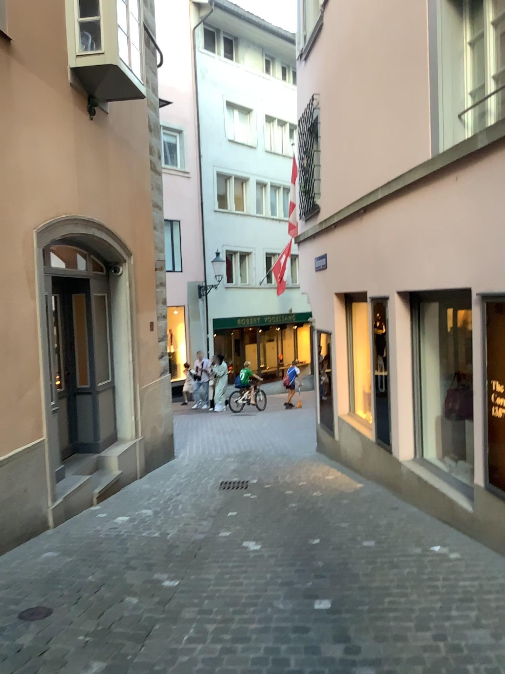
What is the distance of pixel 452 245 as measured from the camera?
14.4 ft

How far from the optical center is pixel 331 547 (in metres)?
4.19

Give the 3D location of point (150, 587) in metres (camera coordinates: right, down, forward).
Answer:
(-0.64, 1.63, 3.56)

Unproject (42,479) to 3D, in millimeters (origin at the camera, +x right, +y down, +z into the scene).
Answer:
(-1761, 1257, 4719)

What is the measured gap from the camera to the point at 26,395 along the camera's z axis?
4629 mm

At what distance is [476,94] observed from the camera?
430 cm

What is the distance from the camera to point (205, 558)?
4090 mm

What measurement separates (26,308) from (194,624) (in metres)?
2.83

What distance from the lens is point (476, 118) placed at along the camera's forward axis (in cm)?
427

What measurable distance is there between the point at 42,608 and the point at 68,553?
1.01m

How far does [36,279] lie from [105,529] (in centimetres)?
222

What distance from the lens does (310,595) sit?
3359 millimetres

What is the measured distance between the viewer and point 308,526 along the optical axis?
15.5 ft

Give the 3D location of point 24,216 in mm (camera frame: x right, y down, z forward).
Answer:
(-1919, -957, 4727)

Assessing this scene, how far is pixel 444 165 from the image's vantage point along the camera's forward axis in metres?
4.34

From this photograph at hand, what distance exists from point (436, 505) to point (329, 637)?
2394 millimetres

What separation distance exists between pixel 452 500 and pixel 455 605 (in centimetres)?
176
